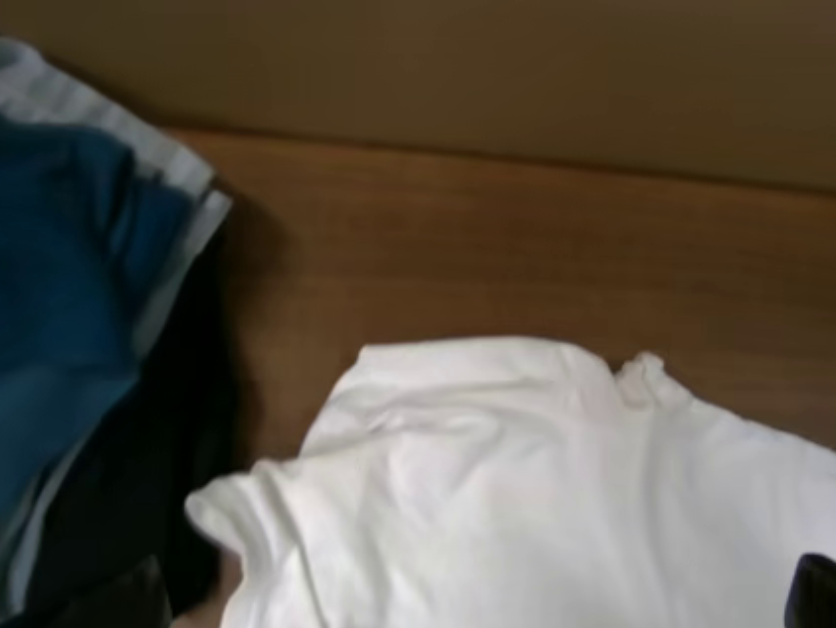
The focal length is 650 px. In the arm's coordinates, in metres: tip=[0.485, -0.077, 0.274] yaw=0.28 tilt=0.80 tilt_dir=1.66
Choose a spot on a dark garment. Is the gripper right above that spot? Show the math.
Dark garment: pixel (12, 234)
Spot straight below the gripper: (381, 579)
Error right in the image ≈ -0.171 m
Error up in the image ≈ 0.139 m
Image right, in the arm's axes = (cos(yaw), sin(yaw)) = (cos(0.28), sin(0.28)) = (0.961, 0.276)
Image up, in the arm's axes = (-sin(yaw), cos(yaw)) = (-0.276, 0.961)
Move = error right × image right + error up × image up = -0.171 × (0.961, 0.276) + 0.139 × (-0.276, 0.961) = (-0.203, 0.086) m
Target = tip + move = (0.485, -0.077) + (-0.203, 0.086) = (0.282, 0.009) m
Distance to move = √((-0.203)² + 0.086²) = 0.220 m
Lined up (within 0.02 m)? 0.220 ≥ 0.02, so no
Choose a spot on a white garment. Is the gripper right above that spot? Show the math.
White garment: pixel (523, 541)
Spot straight below the gripper: (381, 579)
Error right in the image ≈ 0.083 m
Error up in the image ≈ 0.022 m
Image right, in the arm's axes = (cos(yaw), sin(yaw)) = (cos(0.28), sin(0.28)) = (0.961, 0.276)
Image up, in the arm's axes = (-sin(yaw), cos(yaw)) = (-0.276, 0.961)
Move = error right × image right + error up × image up = 0.083 × (0.961, 0.276) + 0.022 × (-0.276, 0.961) = (0.074, 0.044) m
Target = tip + move = (0.485, -0.077) + (0.074, 0.044) = (0.559, -0.033) m
Distance to move = √(0.074² + 0.044²) = 0.086 m
Lined up (within 0.02 m)? 0.086 ≥ 0.02, so no
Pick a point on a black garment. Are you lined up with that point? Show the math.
Black garment: pixel (157, 452)
Spot straight below the gripper: (381, 579)
Error right in the image ≈ -0.116 m
Error up in the image ≈ 0.058 m
Image right, in the arm's axes = (cos(yaw), sin(yaw)) = (cos(0.28), sin(0.28)) = (0.961, 0.276)
Image up, in the arm's axes = (-sin(yaw), cos(yaw)) = (-0.276, 0.961)
Move = error right × image right + error up × image up = -0.116 × (0.961, 0.276) + 0.058 × (-0.276, 0.961) = (-0.127, 0.024) m
Target = tip + move = (0.485, -0.077) + (-0.127, 0.024) = (0.358, -0.053) m
Distance to move = √((-0.127)² + 0.024²) = 0.129 m
Lined up (within 0.02 m)? 0.129 ≥ 0.02, so no
